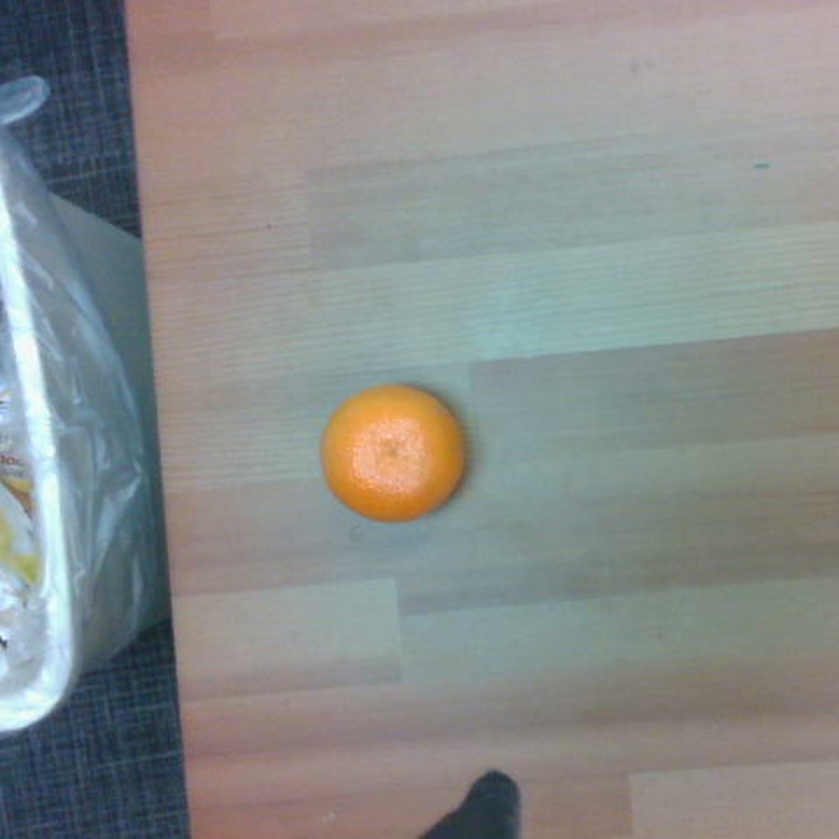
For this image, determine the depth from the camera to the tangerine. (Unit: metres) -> 0.398 m
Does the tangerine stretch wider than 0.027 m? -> yes
